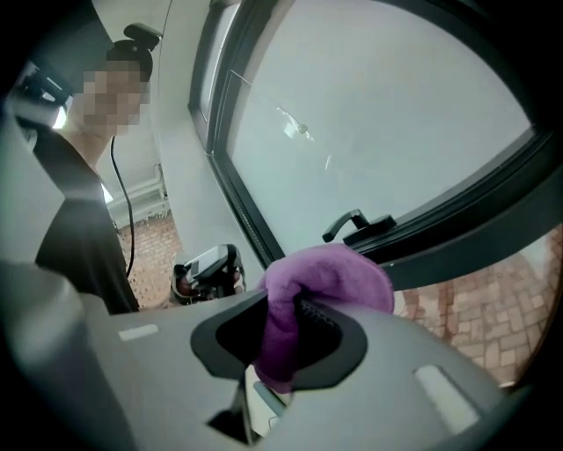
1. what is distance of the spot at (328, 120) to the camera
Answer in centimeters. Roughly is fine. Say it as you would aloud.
Twenty-six centimetres.
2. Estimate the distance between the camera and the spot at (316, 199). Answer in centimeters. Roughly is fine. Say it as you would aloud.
Thirty-eight centimetres.
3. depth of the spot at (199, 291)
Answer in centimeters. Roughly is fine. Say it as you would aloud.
Twenty centimetres.
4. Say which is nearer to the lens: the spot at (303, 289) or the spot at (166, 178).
The spot at (303, 289).
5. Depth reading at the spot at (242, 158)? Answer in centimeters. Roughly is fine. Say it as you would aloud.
Fifty-nine centimetres.
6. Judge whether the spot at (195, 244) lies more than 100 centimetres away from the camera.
No.
